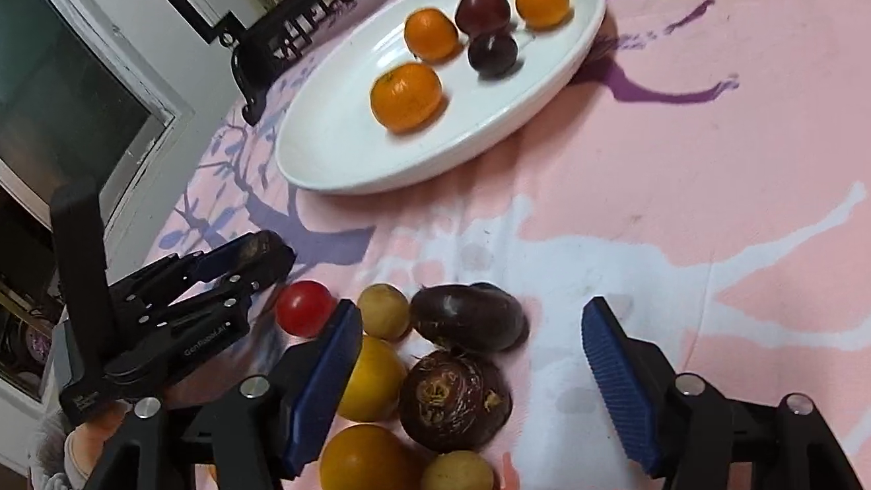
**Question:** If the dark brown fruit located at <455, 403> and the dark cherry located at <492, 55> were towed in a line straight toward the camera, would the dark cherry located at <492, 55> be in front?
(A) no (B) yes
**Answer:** A

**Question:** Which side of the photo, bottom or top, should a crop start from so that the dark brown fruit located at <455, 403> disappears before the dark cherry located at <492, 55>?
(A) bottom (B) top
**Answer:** A

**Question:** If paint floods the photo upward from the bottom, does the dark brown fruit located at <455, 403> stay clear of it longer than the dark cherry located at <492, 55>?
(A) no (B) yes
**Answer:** A

